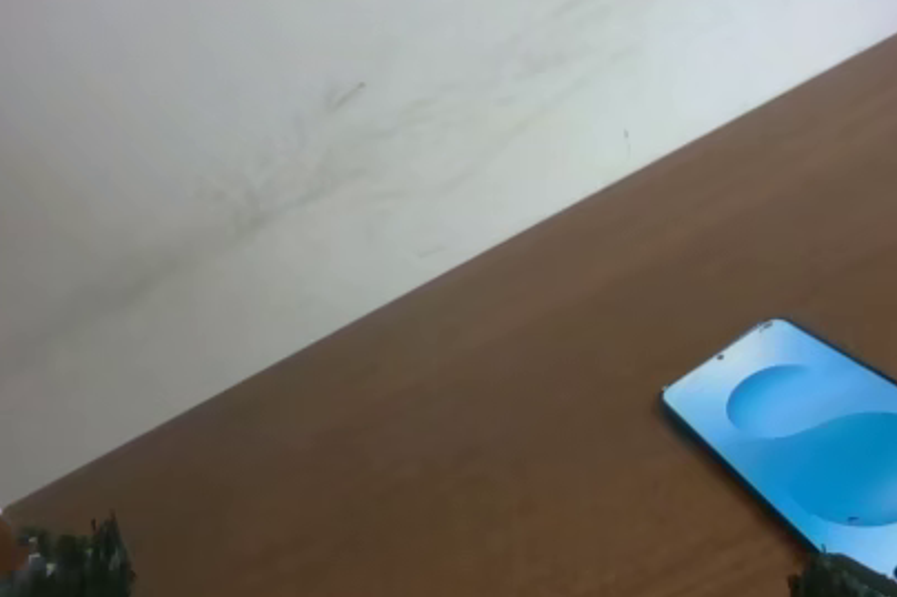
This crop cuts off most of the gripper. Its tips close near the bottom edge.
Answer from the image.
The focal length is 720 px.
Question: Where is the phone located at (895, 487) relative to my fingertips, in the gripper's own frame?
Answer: right by 15.2 centimetres, then down by 9.1 centimetres, then forward by 13.6 centimetres

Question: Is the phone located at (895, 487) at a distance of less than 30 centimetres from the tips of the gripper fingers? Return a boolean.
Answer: true

